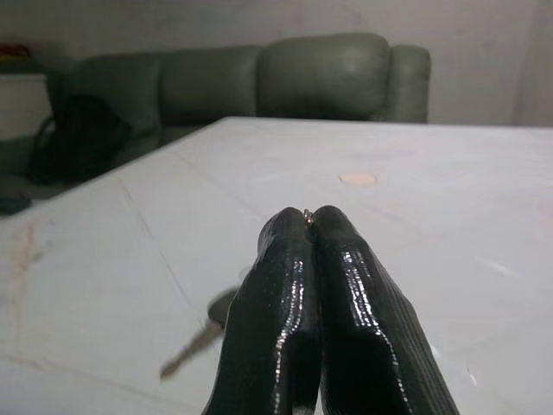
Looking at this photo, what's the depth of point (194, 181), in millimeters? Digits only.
498

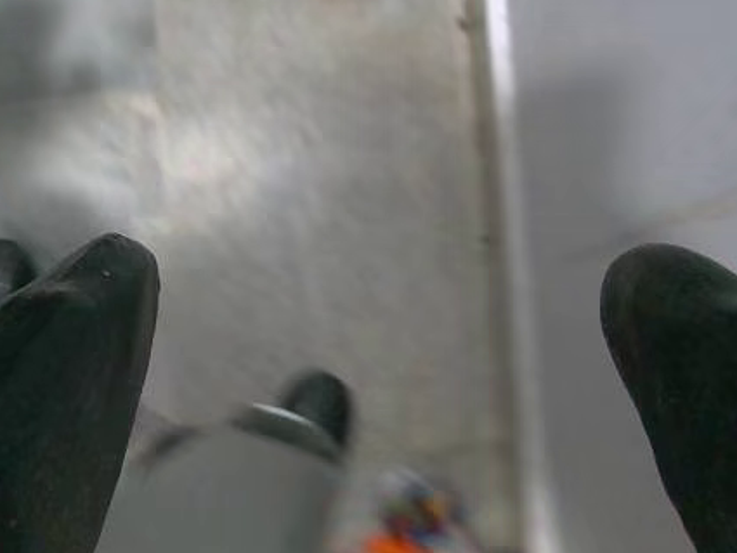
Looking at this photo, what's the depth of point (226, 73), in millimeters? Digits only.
648

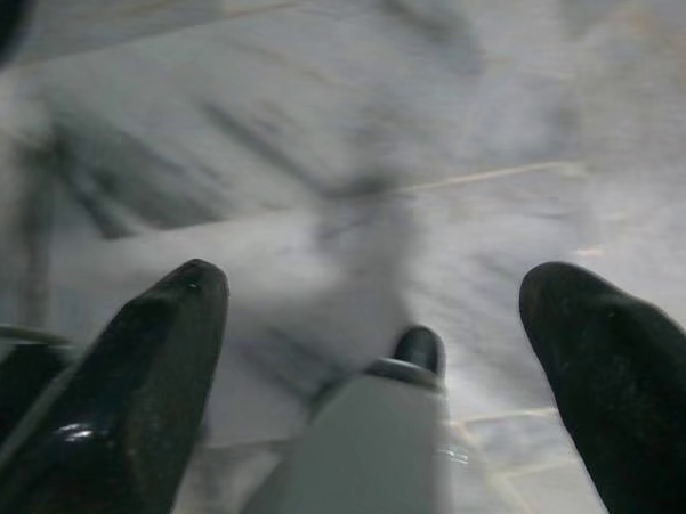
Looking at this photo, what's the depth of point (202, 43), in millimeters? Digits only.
815

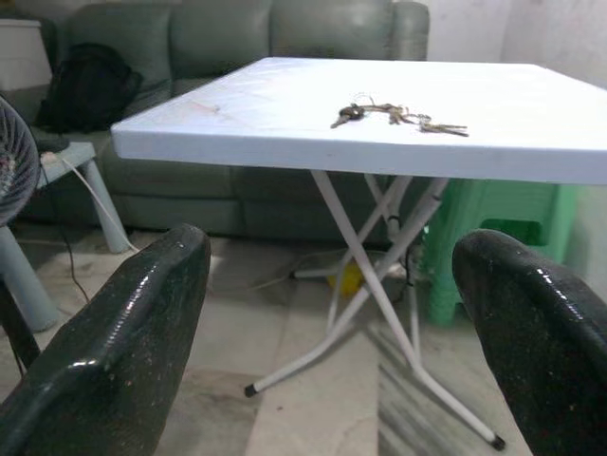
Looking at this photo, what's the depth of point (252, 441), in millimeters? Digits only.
860

